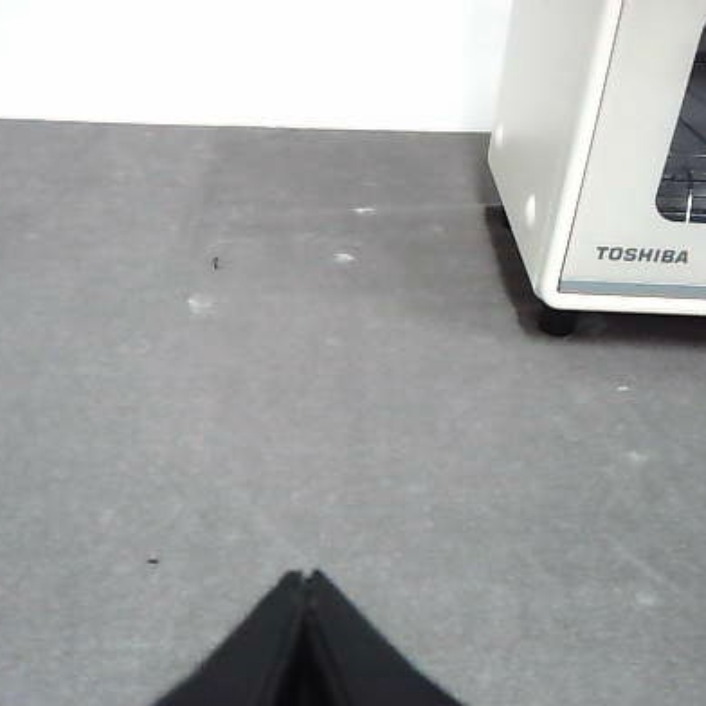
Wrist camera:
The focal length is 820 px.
**Question:** I want to point straight at the oven at [685, 153]. In my camera view, up or down?
a: up
b: down
**Answer:** a

